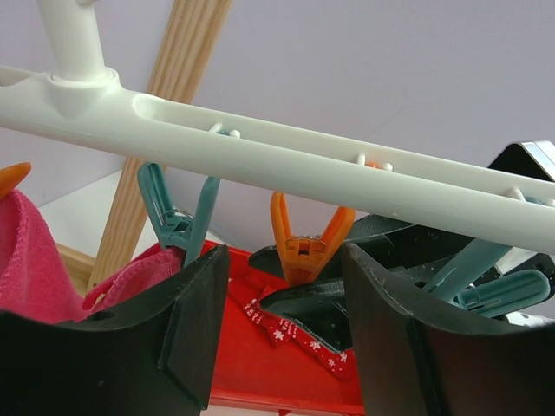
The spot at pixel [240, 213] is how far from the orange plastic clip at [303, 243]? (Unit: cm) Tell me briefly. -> 69.2 centimetres
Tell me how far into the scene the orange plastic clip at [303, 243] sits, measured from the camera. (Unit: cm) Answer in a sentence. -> The orange plastic clip at [303, 243] sits about 14.8 centimetres away.
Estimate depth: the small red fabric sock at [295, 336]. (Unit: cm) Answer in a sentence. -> It's about 68.4 centimetres away.
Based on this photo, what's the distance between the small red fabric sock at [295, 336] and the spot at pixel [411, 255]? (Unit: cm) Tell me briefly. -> Around 55.5 centimetres.
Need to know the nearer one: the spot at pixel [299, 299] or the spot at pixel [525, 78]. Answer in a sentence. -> The spot at pixel [299, 299] is closer to the camera.
